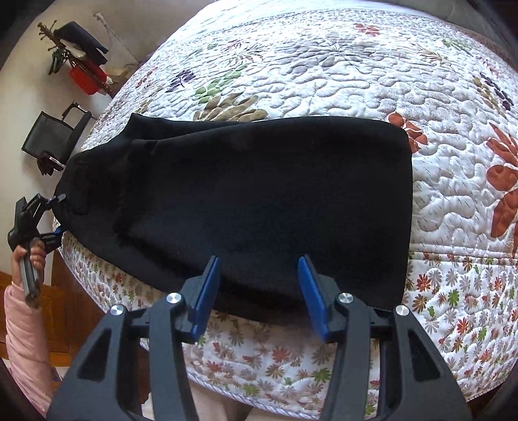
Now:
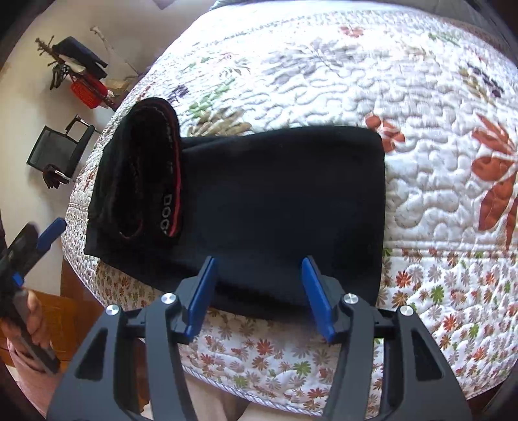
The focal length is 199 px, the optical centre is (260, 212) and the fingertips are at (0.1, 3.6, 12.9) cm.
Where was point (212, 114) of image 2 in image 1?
[222, 100]
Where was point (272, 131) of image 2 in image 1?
[291, 119]
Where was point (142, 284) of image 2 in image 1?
[139, 282]
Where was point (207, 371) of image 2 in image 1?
[212, 379]
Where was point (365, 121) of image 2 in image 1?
[388, 118]
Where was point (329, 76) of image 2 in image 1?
[349, 71]
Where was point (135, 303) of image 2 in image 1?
[131, 302]
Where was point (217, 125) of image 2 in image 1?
[227, 111]
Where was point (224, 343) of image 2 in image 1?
[235, 350]
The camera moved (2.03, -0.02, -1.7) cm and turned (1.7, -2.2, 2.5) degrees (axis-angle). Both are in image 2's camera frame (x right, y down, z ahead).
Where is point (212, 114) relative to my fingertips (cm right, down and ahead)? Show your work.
Same point in image 1: (222, 100)
Lens distortion: noticeable, but triangulation still works here
With the camera's turn undone = (222, 100) rotated by (-1.7, 2.2, -2.5) degrees = (226, 110)
Shift in x = 226 - 212 = 14 px
Pixels from centre = 226 - 260 = -34 px
Depth = (focal length × move right - pixels from centre × move ahead) / shift = (199 × 2.03 - (-34) × (-1.7)) / 14 = (403.97 - 57.8) / 14 = 346.17 / 14 = 24.7 cm
Right of the camera ≈ -6.6 cm
Down from the camera ≈ -13.6 cm
From the fingertips = (right, down, depth) - fingertips = (-6.6, -13.6, 24.7) - (0.1, 3.6, 12.9) = (-6.7, -17.2, 11.8) cm
Would the fingertips close on that exact spot? no
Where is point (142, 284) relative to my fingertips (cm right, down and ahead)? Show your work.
Same point in image 1: (139, 282)
Lens distortion: too large to triangulate
Estimated depth ≈ 19.5 cm
Right of the camera ≈ -14.0 cm
Down from the camera ≈ 8.5 cm
From the fingertips = (right, down, depth) - fingertips = (-14.0, 8.5, 19.5) - (0.1, 3.6, 12.9) = (-14.1, 4.9, 6.6) cm
Would the fingertips close on that exact spot? no
